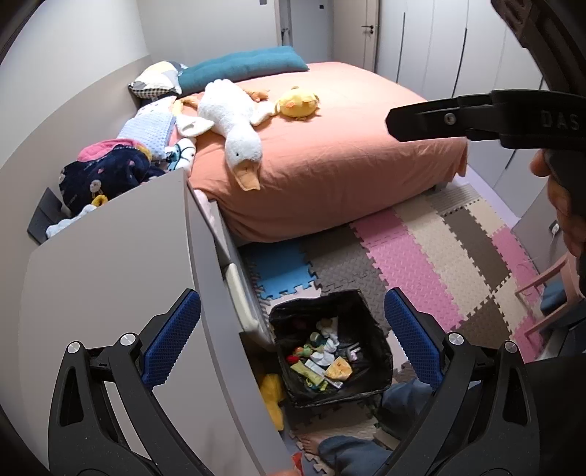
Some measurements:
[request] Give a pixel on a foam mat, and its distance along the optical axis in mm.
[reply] (421, 264), 996 millimeters
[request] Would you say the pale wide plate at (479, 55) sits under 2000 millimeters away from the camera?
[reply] This photo doesn't show any pale wide plate.
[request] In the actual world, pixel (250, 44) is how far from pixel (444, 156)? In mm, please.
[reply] Just about 2396 millimeters.
